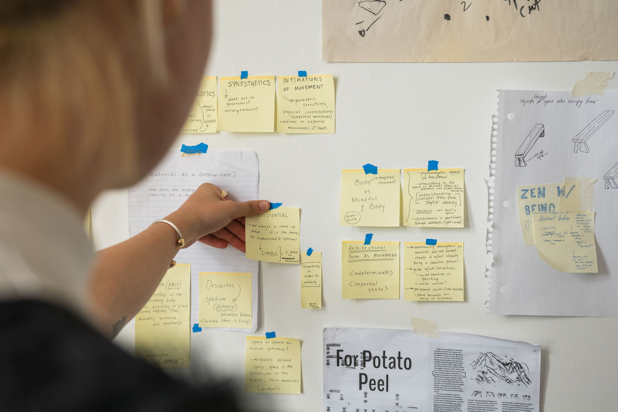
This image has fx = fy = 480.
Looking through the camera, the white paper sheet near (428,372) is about 633 mm away.
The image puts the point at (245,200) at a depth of 641 mm.
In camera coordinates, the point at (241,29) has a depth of 624 mm.
